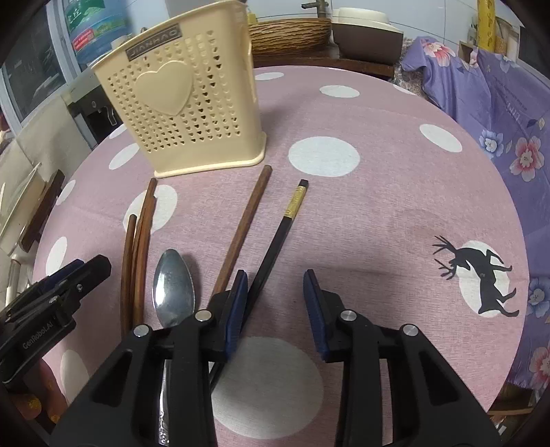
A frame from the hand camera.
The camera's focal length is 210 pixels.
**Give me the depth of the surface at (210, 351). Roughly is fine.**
Around 6 cm

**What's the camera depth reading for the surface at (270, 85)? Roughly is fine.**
Around 35 cm

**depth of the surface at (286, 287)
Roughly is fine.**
Around 13 cm

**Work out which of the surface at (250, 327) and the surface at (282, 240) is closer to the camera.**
The surface at (250, 327)

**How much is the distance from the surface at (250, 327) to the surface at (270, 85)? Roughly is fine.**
Around 41 cm

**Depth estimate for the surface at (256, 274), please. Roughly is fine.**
Around 13 cm

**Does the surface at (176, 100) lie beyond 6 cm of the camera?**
Yes

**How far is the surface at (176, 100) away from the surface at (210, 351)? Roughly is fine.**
Around 18 cm

